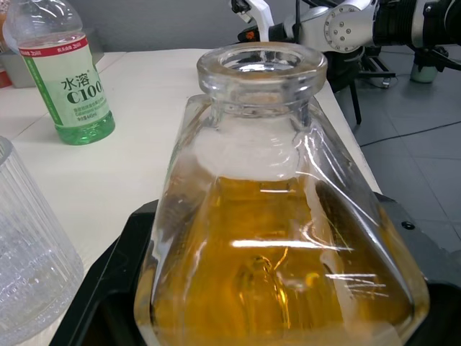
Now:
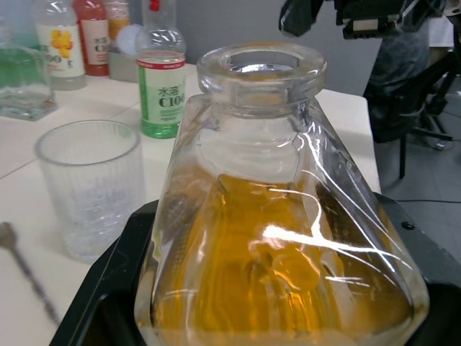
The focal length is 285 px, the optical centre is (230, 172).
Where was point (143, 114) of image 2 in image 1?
[54, 118]
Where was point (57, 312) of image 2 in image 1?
out of view
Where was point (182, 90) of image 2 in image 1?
[95, 77]
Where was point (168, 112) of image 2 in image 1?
[85, 109]
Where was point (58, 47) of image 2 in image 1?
out of view
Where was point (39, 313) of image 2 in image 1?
out of view
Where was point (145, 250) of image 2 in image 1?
on the gripper
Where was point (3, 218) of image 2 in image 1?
out of view
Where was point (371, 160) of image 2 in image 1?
[336, 108]
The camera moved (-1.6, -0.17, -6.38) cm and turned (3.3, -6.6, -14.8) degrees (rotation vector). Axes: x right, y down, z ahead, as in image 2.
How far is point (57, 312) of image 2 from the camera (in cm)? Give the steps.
Same point in image 1: out of view, so can't triangulate
Depth ≈ 19.0 cm
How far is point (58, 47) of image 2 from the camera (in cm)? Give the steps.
Same point in image 1: out of view, so can't triangulate
Depth ≈ 45.9 cm
